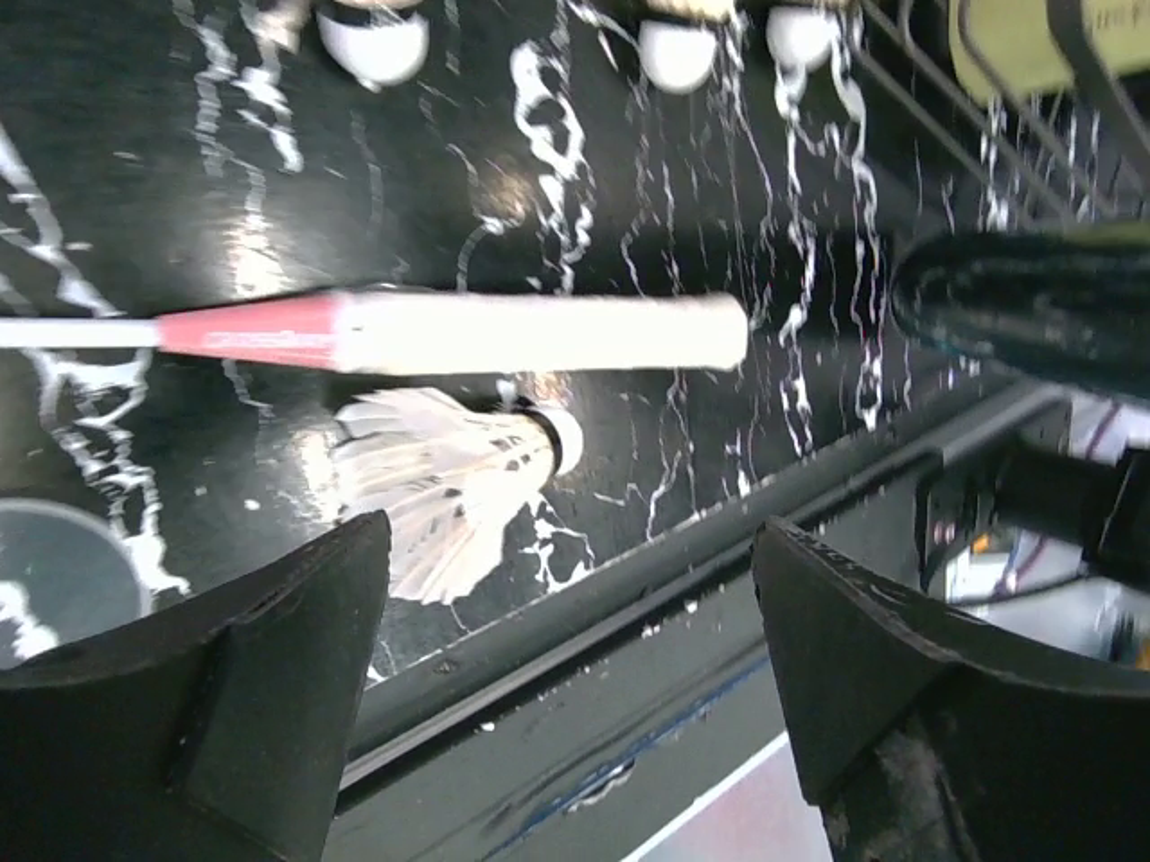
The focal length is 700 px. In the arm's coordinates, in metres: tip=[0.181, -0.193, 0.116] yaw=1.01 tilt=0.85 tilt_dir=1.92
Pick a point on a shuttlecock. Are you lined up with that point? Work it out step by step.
Shuttlecock: pixel (450, 471)
Where the gripper would land if it went straight down: (415, 447)
Offset right in the image ≈ 0.005 m
Offset up in the image ≈ -0.005 m
Image right, in the arm's axes = (cos(yaw), sin(yaw)) = (cos(1.01), sin(1.01)) = (0.532, 0.847)
Image up, in the arm's axes = (-sin(yaw), cos(yaw)) = (-0.847, 0.532)
Move = offset right × image right + offset up × image up = 0.005 × (0.532, 0.847) + (-0.005) × (-0.847, 0.532) = (0.007, 0.002) m
Target = tip + move = (0.181, -0.193) + (0.007, 0.002) = (0.188, -0.191) m
Length of the move = √(0.007² + 0.002²) = 0.007 m
Lined up (within 0.02 m)? 0.007 < 0.02, so yes
